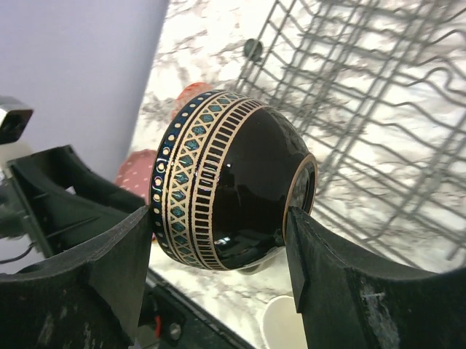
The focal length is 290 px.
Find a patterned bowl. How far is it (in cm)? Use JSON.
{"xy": [234, 163], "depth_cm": 12.5}
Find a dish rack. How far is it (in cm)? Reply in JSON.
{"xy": [366, 74], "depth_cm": 41.1}
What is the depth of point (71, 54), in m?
0.631
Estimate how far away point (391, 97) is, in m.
0.388
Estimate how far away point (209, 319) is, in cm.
53.3
